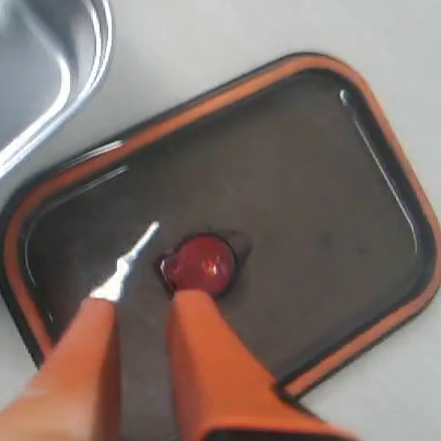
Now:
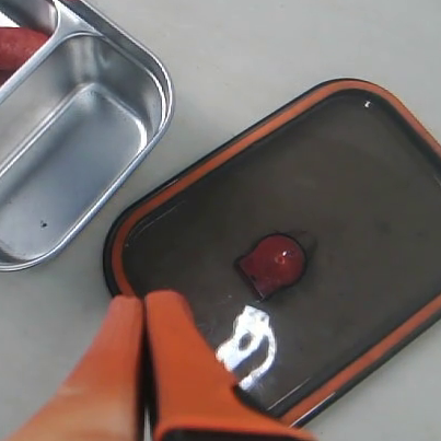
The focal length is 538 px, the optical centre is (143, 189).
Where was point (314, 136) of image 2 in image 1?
[273, 119]
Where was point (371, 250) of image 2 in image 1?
[309, 264]
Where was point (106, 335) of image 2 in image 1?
on the gripper
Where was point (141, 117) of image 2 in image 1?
[67, 55]
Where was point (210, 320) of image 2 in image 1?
hidden
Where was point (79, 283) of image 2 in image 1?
out of view
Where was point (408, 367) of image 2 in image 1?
[322, 398]
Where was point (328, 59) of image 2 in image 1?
[306, 26]
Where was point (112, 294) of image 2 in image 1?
out of view
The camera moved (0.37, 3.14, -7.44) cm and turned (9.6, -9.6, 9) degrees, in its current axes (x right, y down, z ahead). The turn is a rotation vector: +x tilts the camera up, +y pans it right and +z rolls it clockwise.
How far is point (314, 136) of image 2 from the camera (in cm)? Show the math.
Same point in image 1: (273, 119)
Lens distortion: small
Without the rotation = (273, 119) rotated by (-9.6, 9.6, -9) degrees = (365, 180)
Shift in x = 365 − 314 = 51 px
Pixels from centre = 365 − 143 = 222 px
Depth = (focal length × move right − pixels from centre × move ahead) ÷ shift = (538 × 0.37 − 222 × (-7.44)) ÷ 51 = (199.06 − (-1651.68)) ÷ 51 = 1850.74 ÷ 51 = 36.3 cm
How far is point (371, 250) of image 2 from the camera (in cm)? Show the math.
Same point in image 1: (309, 264)
Lens distortion: small
Without the rotation = (309, 264) rotated by (-9.6, 9.6, -9) degrees = (441, 330)
Shift in y = 330 − 250 = 80 px
Pixels from centre = 330 − 189 = 141 px
Depth = (focal length × move down − pixels from centre × move ahead) ÷ shift = (538 × 3.14 − 141 × (-7.44)) ÷ 80 = (1689.32 − (-1049.04)) ÷ 80 = 2738.36 ÷ 80 = 34.2 cm
